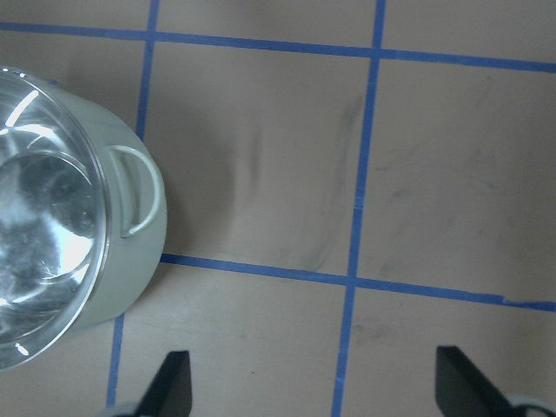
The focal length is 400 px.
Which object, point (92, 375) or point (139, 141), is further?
point (92, 375)

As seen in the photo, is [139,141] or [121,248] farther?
[139,141]

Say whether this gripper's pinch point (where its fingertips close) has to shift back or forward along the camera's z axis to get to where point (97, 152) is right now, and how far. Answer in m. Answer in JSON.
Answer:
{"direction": "forward", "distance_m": 0.149}

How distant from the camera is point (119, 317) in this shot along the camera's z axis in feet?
1.44

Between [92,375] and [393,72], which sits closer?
[393,72]

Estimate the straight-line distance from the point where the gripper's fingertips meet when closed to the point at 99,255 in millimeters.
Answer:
211

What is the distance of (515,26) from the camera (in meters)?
0.40

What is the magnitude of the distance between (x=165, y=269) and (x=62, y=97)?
199 mm

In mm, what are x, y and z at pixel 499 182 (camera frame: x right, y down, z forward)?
(219, -24, 405)

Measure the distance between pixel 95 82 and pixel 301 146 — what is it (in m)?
0.24

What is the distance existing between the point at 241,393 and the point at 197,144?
0.27 metres

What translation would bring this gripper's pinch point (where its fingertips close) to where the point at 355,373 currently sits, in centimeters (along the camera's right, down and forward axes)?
(6.4, 11.5, 25.8)

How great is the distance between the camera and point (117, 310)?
37.9 cm

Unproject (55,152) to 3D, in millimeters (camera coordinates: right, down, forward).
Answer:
(-223, -52, 392)

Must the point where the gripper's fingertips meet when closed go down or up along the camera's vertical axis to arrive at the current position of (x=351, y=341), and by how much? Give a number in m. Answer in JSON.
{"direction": "down", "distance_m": 0.082}

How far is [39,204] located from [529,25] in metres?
0.53

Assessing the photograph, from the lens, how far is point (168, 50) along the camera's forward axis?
43.4 cm

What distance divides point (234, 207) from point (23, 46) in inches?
11.85

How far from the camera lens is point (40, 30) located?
17.57 inches

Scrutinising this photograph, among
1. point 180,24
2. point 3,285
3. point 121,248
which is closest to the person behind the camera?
point 121,248

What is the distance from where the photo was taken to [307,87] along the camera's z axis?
42.1cm

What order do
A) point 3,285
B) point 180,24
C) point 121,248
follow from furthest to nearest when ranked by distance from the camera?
point 180,24 > point 3,285 > point 121,248

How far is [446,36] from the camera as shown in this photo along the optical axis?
16.11 inches

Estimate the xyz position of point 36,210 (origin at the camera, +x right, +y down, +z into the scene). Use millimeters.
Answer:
(-248, 5, 401)

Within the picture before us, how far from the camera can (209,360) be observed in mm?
430

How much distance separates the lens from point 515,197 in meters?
0.40

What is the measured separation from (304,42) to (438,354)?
1.177 ft
